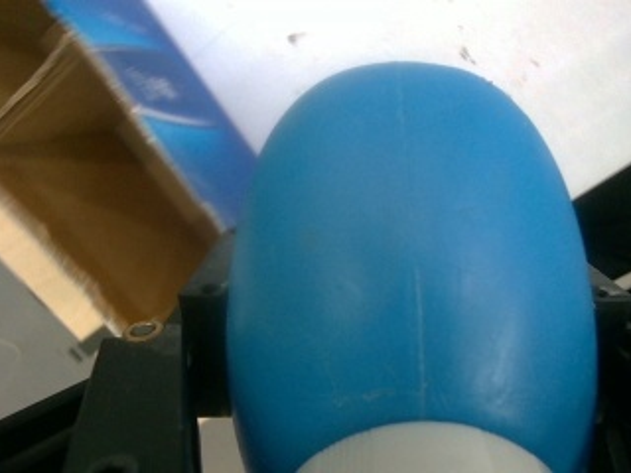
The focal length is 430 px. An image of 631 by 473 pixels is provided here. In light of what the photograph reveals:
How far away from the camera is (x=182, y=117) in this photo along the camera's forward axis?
0.287 m

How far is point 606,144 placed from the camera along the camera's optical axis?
1.178ft

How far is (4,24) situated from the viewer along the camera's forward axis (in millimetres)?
343

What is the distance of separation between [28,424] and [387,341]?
5.7cm

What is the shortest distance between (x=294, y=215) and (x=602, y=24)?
393 millimetres

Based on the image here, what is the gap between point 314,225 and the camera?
2.64 inches

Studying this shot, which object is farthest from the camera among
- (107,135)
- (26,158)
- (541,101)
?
(107,135)

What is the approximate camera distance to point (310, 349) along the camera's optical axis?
61mm

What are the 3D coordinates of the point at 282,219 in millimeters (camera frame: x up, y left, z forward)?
(3, 5, 70)

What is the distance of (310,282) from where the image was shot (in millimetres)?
64

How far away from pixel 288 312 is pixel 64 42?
23.2cm

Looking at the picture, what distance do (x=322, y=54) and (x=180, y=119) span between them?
0.147m

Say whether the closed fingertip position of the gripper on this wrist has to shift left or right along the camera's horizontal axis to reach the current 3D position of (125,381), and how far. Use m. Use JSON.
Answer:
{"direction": "left", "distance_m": 0.043}

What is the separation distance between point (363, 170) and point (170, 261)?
313 millimetres

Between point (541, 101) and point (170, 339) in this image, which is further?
point (541, 101)

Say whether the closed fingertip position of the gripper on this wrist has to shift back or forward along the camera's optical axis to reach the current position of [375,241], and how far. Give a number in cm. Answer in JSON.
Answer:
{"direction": "back", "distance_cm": 4.9}

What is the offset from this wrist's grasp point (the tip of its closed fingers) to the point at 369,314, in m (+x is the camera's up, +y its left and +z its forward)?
(-0.003, 0.008, -0.052)

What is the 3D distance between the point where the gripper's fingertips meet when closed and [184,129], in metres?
0.209

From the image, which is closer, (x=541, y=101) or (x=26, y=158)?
(x=26, y=158)

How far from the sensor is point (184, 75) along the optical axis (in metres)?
0.345

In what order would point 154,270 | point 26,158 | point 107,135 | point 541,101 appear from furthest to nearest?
1. point 107,135
2. point 541,101
3. point 154,270
4. point 26,158

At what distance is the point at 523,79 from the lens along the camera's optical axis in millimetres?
351

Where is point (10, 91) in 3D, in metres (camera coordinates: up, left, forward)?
(0.101, 0.212, 0.309)

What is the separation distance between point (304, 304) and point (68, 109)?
0.967 feet

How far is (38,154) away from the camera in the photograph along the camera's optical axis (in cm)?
29.6

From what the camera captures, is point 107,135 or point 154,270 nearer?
point 154,270

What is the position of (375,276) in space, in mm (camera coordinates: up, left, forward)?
(-6, -9, 62)
